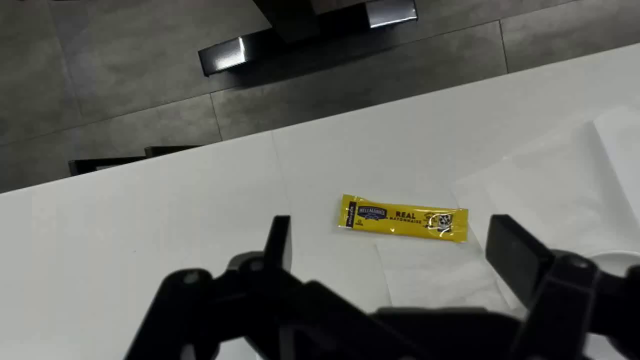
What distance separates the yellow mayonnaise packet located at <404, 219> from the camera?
0.313 m
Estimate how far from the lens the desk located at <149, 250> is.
0.347 m
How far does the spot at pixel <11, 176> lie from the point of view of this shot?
1.140 m
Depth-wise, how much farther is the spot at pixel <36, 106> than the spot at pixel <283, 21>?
0.320 m
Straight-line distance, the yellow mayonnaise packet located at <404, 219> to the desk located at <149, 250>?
0.238 m
